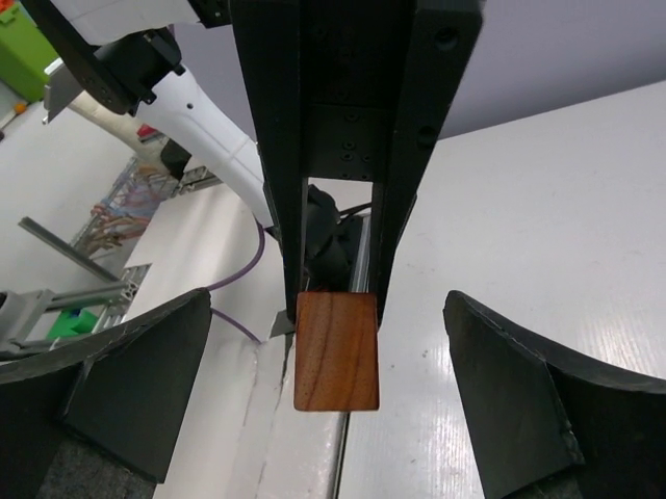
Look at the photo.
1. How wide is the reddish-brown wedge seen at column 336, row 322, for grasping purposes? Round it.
3 cm
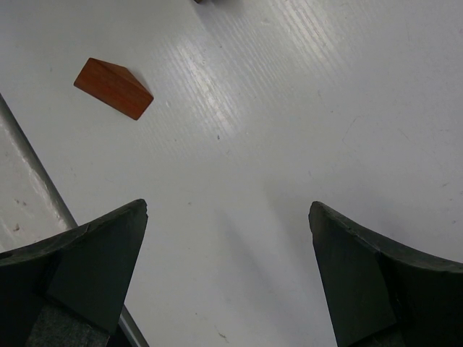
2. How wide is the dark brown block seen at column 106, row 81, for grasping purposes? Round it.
4 cm
